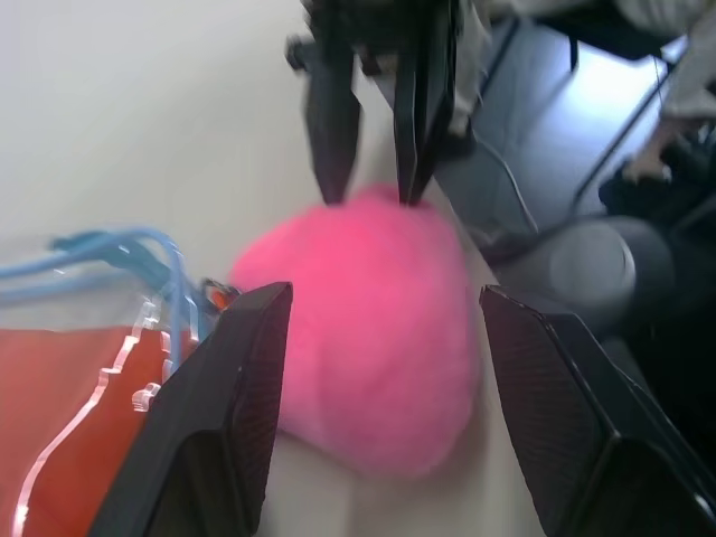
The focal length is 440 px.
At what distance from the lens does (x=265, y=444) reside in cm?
7.2

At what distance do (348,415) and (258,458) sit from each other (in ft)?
0.212

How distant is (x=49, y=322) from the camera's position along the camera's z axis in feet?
0.593

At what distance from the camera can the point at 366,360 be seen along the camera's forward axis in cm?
13.1

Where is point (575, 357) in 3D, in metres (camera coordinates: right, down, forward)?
(0.033, 0.013, 0.066)

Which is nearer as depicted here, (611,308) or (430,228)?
(430,228)

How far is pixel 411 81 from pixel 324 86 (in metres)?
0.031

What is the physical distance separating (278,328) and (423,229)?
9.3cm

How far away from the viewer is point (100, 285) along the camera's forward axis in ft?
0.625

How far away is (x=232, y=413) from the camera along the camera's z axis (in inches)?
2.34

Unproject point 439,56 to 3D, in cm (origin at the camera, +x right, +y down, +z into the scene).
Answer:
(3.0, -7.9, 16.0)

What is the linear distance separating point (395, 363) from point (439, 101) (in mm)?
91

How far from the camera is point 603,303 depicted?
33.3 centimetres

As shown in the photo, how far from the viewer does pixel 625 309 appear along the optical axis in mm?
327

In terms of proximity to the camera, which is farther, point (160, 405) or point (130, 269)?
point (130, 269)

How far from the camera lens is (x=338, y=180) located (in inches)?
6.22

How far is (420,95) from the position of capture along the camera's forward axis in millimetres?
154

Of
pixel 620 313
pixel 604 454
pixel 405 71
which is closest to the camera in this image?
pixel 604 454

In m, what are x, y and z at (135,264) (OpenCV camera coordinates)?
(-0.094, -0.003, 0.186)

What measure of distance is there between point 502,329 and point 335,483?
82 mm

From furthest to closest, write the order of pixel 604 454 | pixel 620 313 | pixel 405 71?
1. pixel 620 313
2. pixel 405 71
3. pixel 604 454

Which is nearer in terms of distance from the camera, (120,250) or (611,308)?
(120,250)

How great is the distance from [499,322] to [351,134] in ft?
0.319
